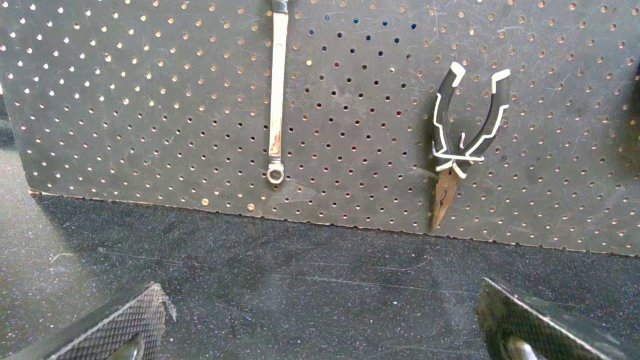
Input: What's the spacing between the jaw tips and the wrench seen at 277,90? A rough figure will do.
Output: My estimate: 25 cm.
